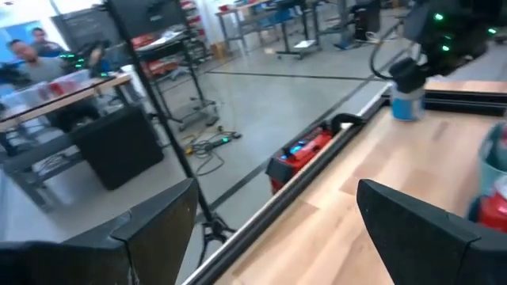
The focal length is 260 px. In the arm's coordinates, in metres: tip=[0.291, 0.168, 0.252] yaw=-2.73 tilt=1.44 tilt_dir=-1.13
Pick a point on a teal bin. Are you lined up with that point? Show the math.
Teal bin: at (492, 153)
Where the gripper would land if it went straight down: below the picture
Gap right in the picture ≈ 0.300 m
Gap up in the picture ≈ 0.237 m
Picture right, in the arm's axes = (cos(yaw), sin(yaw)) = (cos(-2.73), sin(-2.73)) = (-0.916, -0.400)
Picture up, in the arm's axes = (-sin(yaw), cos(yaw)) = (0.400, -0.916)
Move = gap right × picture right + gap up × picture up = 0.300 × (-0.916, -0.400) + 0.237 × (0.400, -0.916) = (-0.180, -0.337) m
New position = tip + move = (0.291, 0.168) + (-0.180, -0.337) = (0.111, -0.169) m
Length of the move = √((-0.180)² + (-0.337)²) = 0.382 m
Lined up (within 0.02 m)? 0.382 ≥ 0.02, so no
